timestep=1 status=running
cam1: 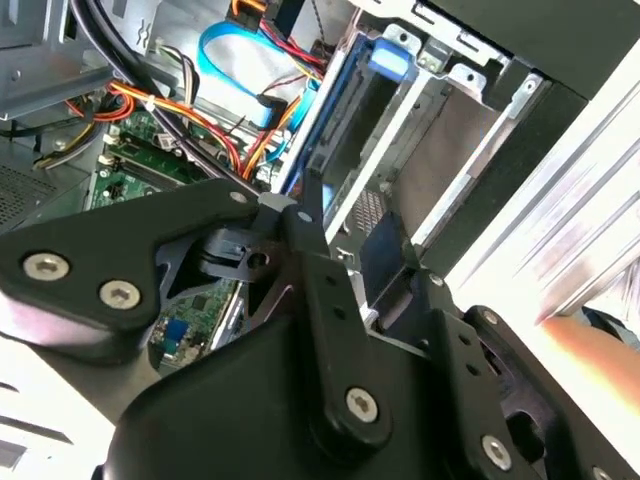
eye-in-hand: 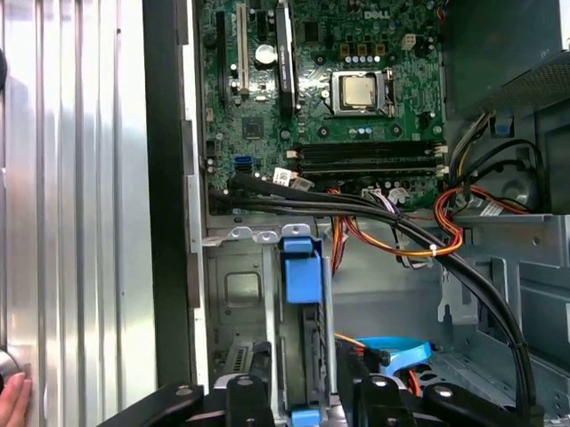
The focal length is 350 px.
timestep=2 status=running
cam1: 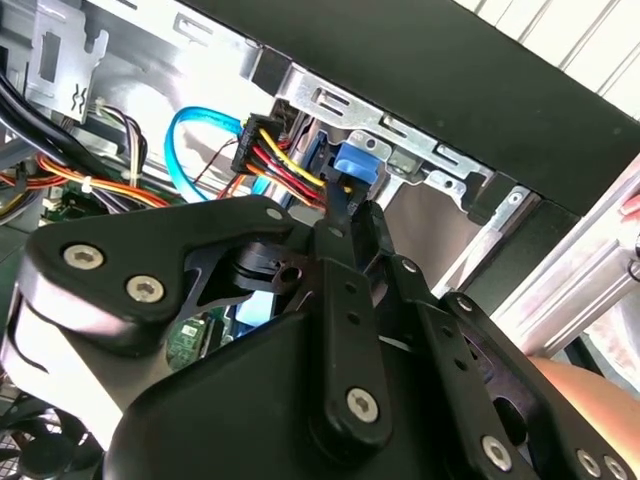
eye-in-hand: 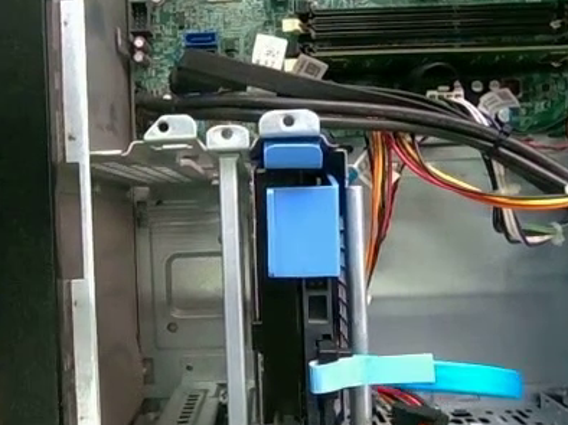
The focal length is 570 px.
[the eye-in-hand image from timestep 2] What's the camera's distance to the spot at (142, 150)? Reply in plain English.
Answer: The spot at (142, 150) appears at a camera distance of 175 millimeters.
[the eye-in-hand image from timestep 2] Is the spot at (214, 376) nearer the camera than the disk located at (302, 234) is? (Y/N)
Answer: N
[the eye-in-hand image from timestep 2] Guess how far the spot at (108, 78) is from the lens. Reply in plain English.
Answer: The camera is separated from the spot at (108, 78) by 268 millimeters.
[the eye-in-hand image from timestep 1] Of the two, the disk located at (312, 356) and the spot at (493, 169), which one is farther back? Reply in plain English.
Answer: Comparing the disk located at (312, 356) with the spot at (493, 169), the object at greater depth is the spot at (493, 169).
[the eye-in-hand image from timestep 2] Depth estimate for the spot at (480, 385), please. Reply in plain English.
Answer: The range from the camera to the spot at (480, 385) is 162 millimeters.
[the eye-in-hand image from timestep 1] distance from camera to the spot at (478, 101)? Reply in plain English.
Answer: The camera sees the spot at (478, 101) at a depth of 322 millimeters.
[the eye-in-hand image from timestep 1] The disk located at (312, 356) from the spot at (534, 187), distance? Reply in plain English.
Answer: The actual distance between the disk located at (312, 356) and the spot at (534, 187) is close to 315 millimeters.
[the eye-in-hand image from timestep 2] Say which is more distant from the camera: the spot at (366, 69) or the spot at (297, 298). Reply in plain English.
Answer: Seen from the camera, of the spot at (366, 69) and the spot at (297, 298) the further one is the spot at (366, 69).
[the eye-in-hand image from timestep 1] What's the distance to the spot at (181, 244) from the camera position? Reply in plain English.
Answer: The spot at (181, 244) sits 195 millimeters from the camera.
